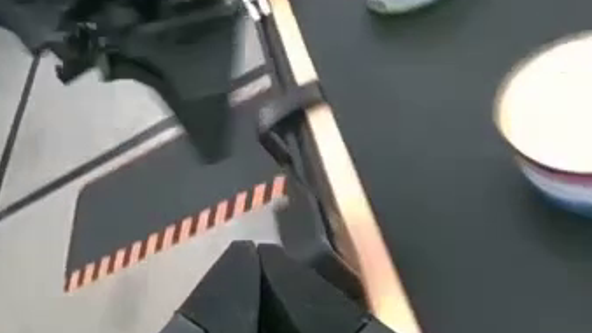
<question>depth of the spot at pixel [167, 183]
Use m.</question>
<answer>Roughly 1.840 m</answer>
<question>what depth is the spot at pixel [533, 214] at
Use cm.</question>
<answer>Roughly 31.3 cm</answer>
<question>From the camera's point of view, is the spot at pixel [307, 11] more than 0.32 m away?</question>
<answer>Yes</answer>
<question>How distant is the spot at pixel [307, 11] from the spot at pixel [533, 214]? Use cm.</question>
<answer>Roughly 29.2 cm</answer>
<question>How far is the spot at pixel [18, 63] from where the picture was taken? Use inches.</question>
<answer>Roughly 128.9 in</answer>
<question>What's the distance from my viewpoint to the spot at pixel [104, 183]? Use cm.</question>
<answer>Roughly 201.4 cm</answer>
